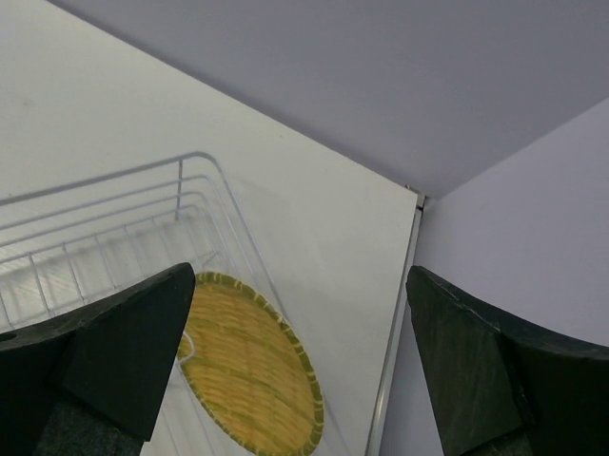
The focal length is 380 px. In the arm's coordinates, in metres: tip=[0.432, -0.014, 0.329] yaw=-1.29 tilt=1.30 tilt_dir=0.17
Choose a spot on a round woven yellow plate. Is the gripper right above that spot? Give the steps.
Round woven yellow plate: at (226, 315)
Where the gripper would land: (223, 332)
Offset right in the image ≈ -0.001 m
Offset up in the image ≈ 0.012 m
Image right, in the arm's axes = (cos(yaw), sin(yaw)) = (cos(-1.29), sin(-1.29)) = (0.277, -0.961)
Image up, in the arm's axes = (-sin(yaw), cos(yaw)) = (0.961, 0.277)
Move = offset right × image right + offset up × image up = -0.001 × (0.277, -0.961) + 0.012 × (0.961, 0.277) = (0.011, 0.004) m
New position = tip + move = (0.432, -0.014) + (0.011, 0.004) = (0.443, -0.010) m
Distance to move = √(0.011² + 0.004²) = 0.012 m
Lined up (within 0.02 m)? 0.012 < 0.02, so yes
